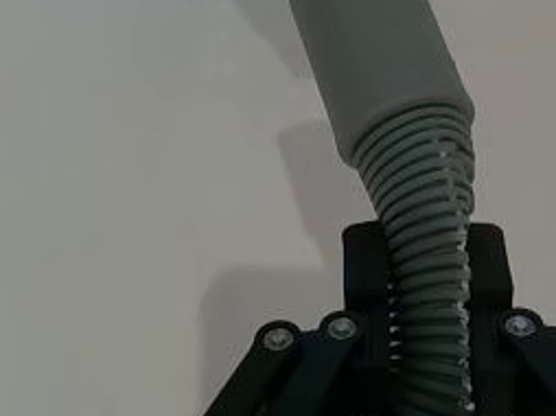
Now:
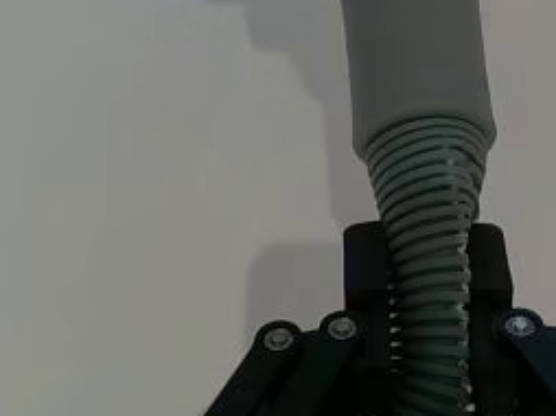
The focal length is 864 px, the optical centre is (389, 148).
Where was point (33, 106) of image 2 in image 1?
out of view
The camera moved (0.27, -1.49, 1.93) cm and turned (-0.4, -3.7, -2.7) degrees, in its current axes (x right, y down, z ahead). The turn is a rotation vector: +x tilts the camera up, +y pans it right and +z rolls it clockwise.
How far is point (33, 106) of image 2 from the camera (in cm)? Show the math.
Same point in image 1: out of view, so can't triangulate
Estimated depth ≈ 32.5 cm
